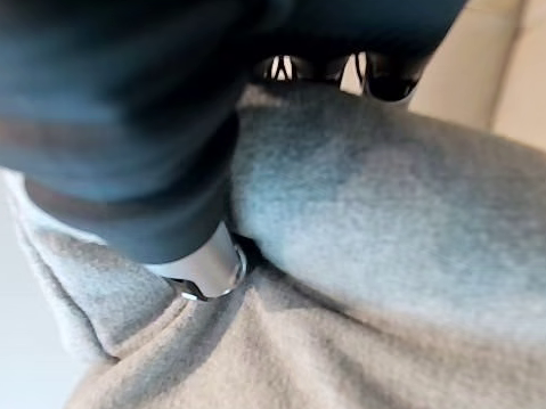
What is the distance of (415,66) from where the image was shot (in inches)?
4.30

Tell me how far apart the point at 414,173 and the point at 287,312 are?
0.05 metres

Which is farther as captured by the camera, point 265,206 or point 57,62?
point 265,206

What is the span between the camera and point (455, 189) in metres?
0.09

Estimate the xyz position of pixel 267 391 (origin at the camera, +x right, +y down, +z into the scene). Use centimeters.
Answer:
(-0.1, 4.9, 9.0)

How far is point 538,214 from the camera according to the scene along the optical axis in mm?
83

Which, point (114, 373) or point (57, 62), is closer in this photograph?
point (57, 62)

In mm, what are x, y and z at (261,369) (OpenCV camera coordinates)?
(-3, 45, 94)

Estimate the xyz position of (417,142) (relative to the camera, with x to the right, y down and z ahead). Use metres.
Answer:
(0.033, -0.014, 0.090)

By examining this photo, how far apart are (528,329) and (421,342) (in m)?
0.02

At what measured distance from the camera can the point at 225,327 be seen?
0.10 m

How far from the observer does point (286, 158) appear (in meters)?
0.09

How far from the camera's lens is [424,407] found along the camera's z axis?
0.08 m

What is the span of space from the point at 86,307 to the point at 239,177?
60mm

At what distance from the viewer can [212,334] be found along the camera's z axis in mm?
105

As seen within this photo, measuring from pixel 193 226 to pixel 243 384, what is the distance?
4.9 centimetres

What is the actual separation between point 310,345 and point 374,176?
4.5 cm

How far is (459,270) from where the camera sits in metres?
0.08

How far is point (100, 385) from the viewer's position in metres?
0.09
